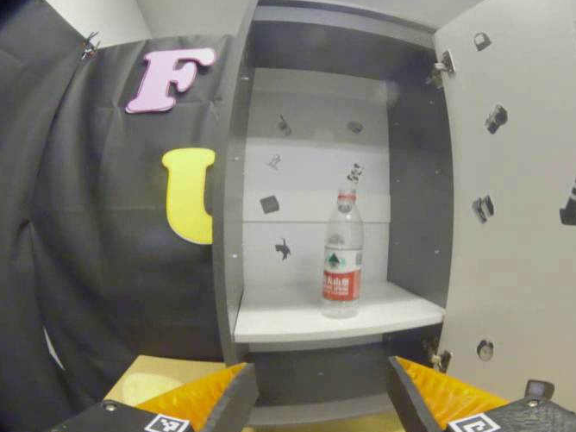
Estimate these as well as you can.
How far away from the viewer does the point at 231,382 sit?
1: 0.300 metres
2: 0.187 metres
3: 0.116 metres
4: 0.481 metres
3: 0.116 metres
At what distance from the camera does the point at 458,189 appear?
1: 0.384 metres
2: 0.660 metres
1: 0.384 metres
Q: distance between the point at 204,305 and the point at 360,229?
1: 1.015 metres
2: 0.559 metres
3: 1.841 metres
2: 0.559 metres
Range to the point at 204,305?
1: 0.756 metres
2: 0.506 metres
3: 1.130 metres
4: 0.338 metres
1: 0.756 metres
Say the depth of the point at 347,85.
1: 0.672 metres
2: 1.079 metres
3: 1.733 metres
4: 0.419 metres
1: 0.672 metres
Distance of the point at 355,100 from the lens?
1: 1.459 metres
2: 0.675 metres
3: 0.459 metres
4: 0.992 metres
2: 0.675 metres
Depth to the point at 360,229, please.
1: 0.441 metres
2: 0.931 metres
1: 0.441 metres
